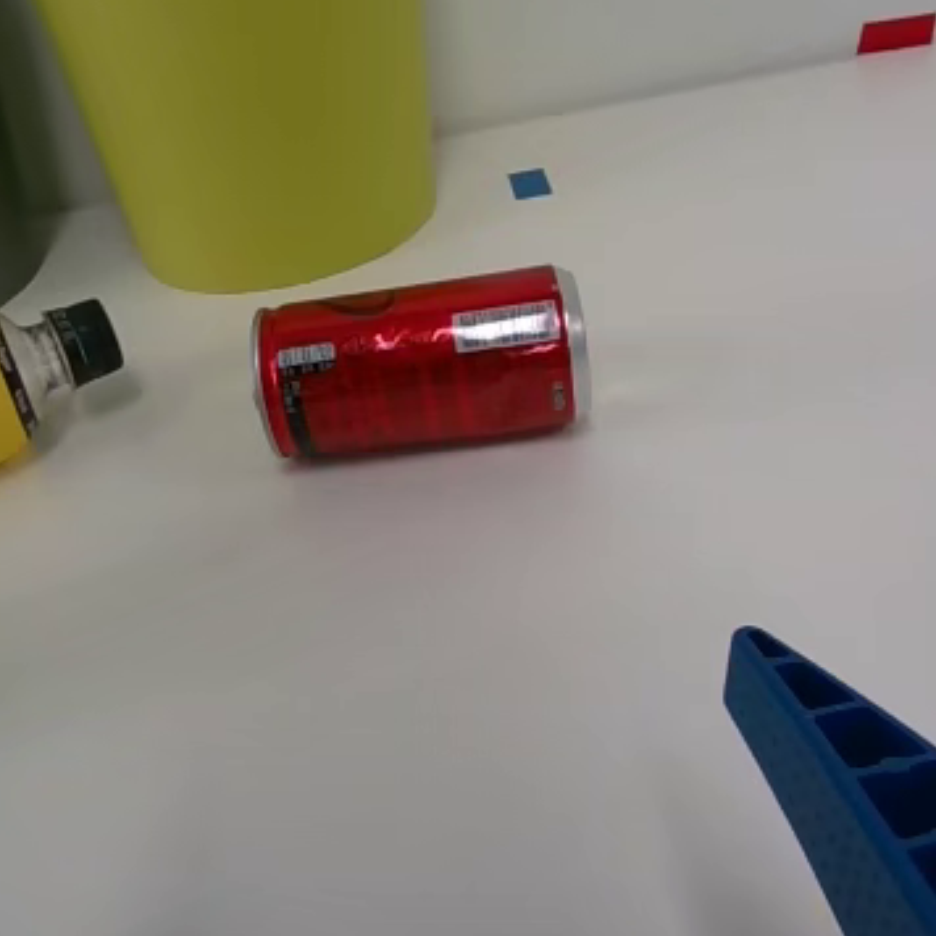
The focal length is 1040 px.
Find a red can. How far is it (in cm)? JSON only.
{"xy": [508, 353], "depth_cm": 31.9}
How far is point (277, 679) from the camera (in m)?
0.274
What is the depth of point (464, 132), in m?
0.635
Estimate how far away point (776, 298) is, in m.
0.393
